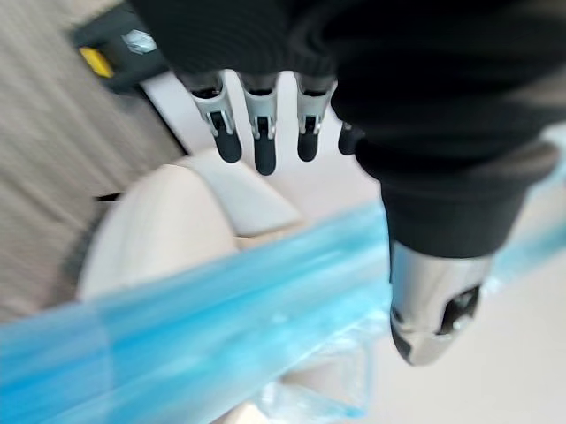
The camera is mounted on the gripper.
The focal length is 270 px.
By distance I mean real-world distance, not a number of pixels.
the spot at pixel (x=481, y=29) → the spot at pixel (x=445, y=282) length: 1.9 inches
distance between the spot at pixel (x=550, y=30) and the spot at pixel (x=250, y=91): 4.4 inches
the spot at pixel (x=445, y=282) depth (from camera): 2.4 inches
